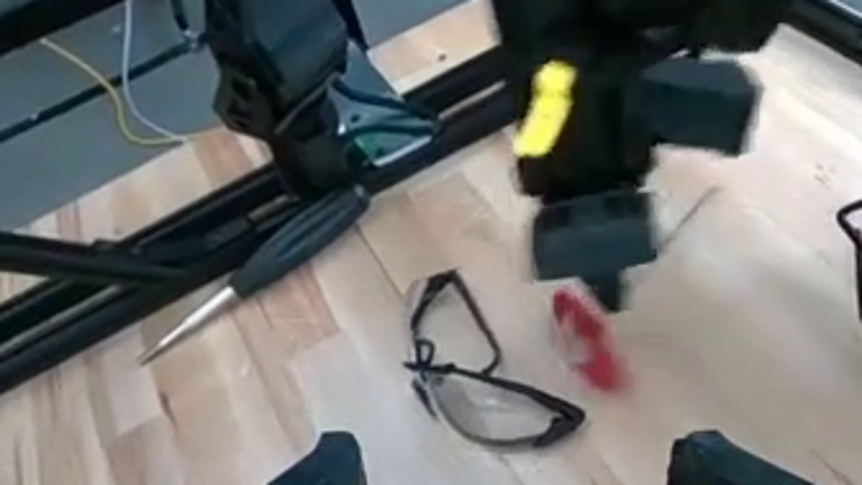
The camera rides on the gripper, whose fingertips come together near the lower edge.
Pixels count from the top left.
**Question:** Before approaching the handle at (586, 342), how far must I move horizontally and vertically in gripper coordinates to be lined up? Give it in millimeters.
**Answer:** In the gripper frame, pointing the fingers straight at the handle at (586, 342) calls for a shift of 71 millimeters right and 127 millimeters down.

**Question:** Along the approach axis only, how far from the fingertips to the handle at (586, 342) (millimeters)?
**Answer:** Moving straight along its axis, the tool tip reaches the level of the handle at (586, 342) after 359 millimeters.

